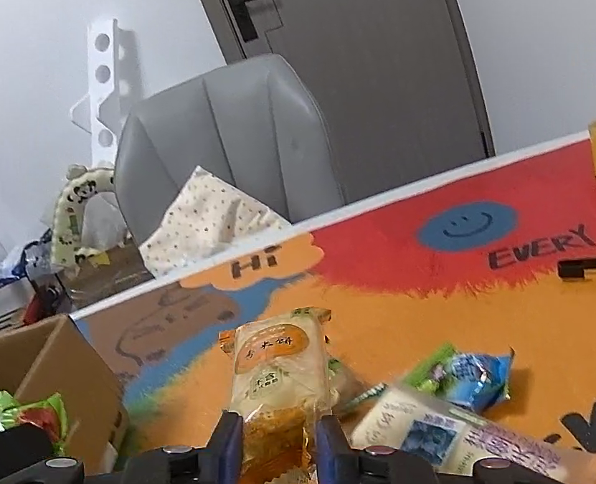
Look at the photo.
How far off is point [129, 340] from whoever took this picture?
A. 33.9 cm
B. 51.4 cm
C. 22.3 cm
B.
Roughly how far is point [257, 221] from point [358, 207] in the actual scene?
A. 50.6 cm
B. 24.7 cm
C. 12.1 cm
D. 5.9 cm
A.
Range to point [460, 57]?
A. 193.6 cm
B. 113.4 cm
A.
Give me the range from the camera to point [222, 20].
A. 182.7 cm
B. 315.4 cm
A.
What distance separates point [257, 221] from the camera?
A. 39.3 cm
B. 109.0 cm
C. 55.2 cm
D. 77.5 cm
B.
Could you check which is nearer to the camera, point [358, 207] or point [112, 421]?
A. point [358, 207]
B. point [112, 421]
B.
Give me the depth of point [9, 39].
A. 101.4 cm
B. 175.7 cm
B.
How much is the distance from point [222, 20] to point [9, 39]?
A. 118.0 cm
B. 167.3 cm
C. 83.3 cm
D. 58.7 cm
C.
